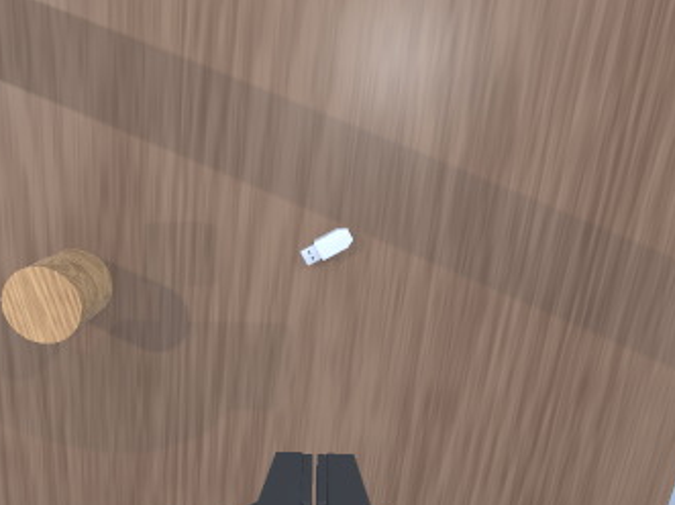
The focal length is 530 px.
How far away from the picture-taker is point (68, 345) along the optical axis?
15.82 inches

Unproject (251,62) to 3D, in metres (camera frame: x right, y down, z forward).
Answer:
(-0.060, -0.129, 0.364)

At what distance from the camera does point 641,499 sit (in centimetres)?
45.1

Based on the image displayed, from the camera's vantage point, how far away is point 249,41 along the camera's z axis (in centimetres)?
36.2

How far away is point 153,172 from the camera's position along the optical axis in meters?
0.377

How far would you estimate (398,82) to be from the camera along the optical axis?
372mm

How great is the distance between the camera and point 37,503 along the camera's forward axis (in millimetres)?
432

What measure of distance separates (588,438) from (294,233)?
0.944ft

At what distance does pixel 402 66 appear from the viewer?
0.370m

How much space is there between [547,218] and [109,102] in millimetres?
321

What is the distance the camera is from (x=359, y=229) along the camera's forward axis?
1.286 feet

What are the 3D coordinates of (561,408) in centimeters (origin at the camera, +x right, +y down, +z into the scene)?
(17.5, 12.3, 43.0)
